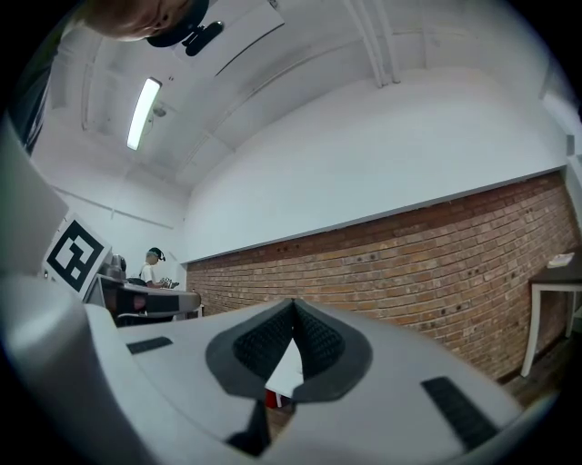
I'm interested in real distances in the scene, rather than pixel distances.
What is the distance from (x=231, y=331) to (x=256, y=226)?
121.6 cm

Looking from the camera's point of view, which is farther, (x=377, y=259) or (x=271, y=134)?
(x=271, y=134)

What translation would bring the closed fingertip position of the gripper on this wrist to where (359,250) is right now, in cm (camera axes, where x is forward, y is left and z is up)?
(75.1, -45.4, -6.8)

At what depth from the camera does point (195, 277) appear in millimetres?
2028

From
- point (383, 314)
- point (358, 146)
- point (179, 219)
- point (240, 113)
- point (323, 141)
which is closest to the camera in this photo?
point (383, 314)

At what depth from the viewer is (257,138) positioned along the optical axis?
69.07 inches

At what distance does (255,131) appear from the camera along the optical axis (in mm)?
1836

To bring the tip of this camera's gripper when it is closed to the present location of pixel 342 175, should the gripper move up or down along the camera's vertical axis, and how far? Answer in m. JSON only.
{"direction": "up", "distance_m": 0.454}

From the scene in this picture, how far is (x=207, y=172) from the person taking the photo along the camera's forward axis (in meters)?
2.501

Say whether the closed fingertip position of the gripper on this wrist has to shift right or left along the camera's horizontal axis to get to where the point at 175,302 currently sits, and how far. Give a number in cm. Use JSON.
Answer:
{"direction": "left", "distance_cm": 12.7}

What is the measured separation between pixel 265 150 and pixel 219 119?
105.1cm

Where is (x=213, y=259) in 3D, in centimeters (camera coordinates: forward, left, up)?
(181.0, 114.4, -39.4)

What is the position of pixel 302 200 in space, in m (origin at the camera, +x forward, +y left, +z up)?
(1.034, -0.076, 0.245)

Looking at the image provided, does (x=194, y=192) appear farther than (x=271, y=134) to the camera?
Yes

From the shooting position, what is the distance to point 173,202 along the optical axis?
258.6cm

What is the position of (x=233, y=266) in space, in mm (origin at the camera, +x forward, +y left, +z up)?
(1513, 693, -405)

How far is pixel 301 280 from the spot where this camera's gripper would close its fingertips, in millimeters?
976

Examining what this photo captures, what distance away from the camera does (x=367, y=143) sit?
2.787ft

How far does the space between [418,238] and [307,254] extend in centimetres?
77.4

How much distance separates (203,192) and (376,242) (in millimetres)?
2906

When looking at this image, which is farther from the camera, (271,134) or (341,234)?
(271,134)

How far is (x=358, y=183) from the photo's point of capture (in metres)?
0.827

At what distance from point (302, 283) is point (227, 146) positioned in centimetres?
246.0

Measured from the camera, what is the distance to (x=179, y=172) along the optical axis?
2.394 m

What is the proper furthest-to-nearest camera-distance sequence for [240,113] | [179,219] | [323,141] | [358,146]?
[179,219], [240,113], [323,141], [358,146]

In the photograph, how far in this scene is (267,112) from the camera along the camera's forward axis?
156.8cm

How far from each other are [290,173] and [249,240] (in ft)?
2.346
